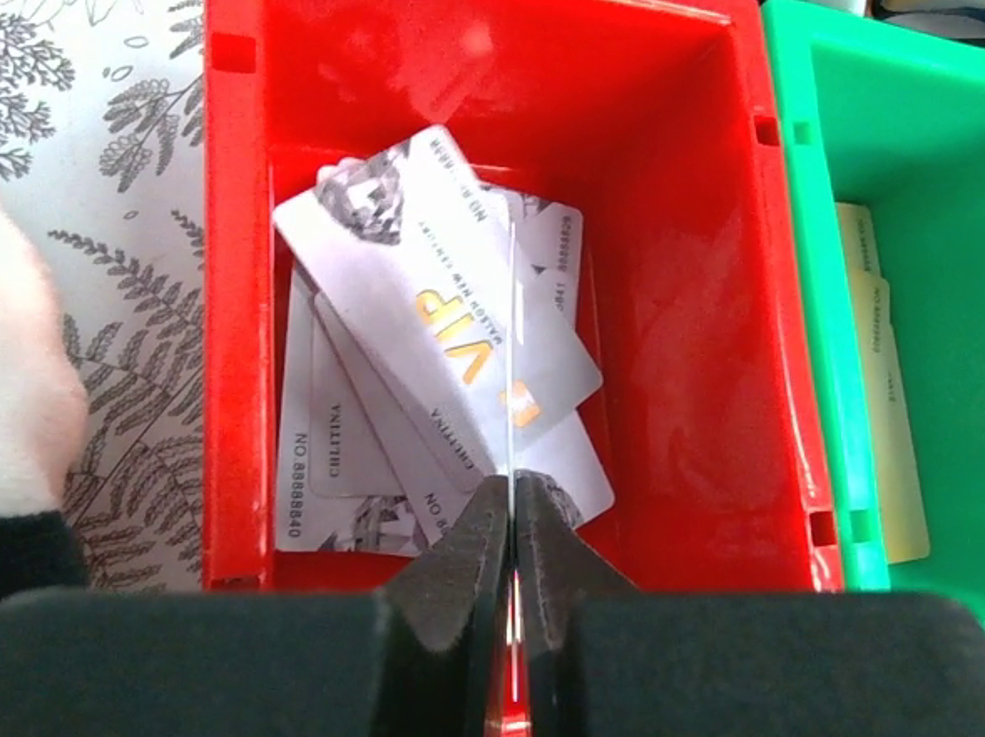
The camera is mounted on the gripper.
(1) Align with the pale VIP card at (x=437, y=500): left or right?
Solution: Left.
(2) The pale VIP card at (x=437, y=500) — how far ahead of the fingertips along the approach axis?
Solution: About 0.5 in.
